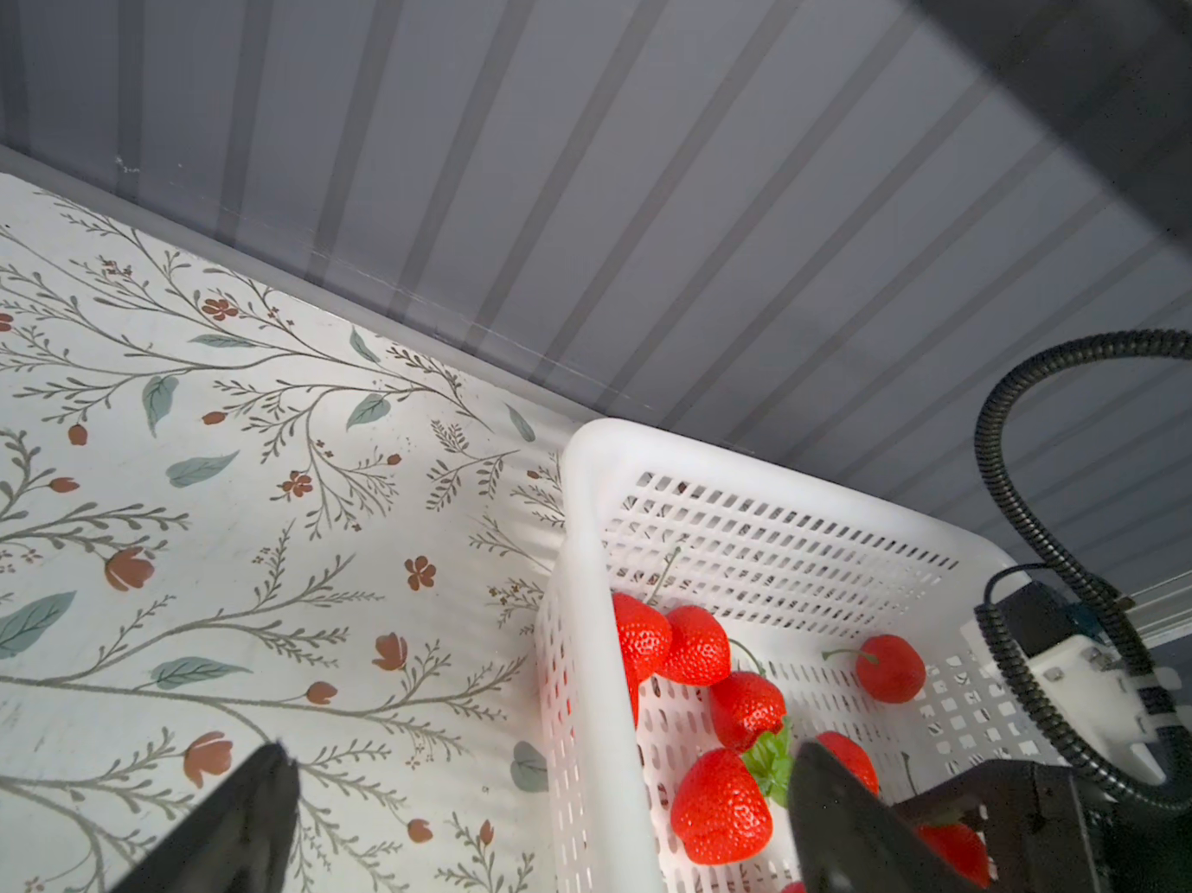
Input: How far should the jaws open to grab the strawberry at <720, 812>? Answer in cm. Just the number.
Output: 4.0
